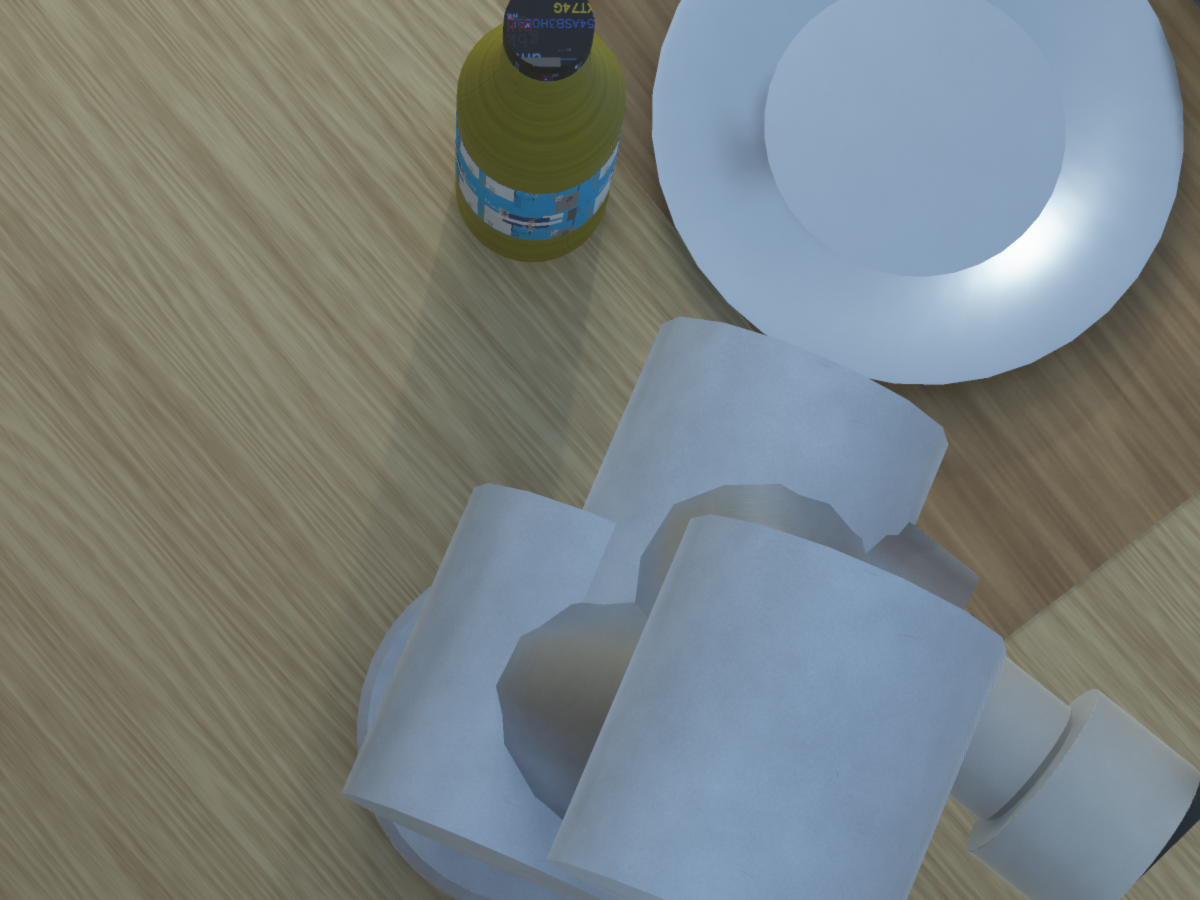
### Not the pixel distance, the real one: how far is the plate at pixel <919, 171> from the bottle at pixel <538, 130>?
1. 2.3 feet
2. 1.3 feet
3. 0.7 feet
3. 0.7 feet

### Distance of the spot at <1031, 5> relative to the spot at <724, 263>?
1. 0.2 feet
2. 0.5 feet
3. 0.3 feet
2. 0.5 feet

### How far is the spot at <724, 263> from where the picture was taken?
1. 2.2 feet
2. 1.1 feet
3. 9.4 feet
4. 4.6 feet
4. 4.6 feet

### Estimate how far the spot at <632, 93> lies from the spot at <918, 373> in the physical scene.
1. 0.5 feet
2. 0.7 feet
1. 0.5 feet

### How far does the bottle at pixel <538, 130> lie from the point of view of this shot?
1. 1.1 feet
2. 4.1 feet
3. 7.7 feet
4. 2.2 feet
2. 4.1 feet

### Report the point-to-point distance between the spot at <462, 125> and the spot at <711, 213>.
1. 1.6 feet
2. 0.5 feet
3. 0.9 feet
2. 0.5 feet

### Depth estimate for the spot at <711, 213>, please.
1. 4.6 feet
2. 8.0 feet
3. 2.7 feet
1. 4.6 feet

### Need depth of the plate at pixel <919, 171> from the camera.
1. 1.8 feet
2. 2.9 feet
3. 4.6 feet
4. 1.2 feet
3. 4.6 feet

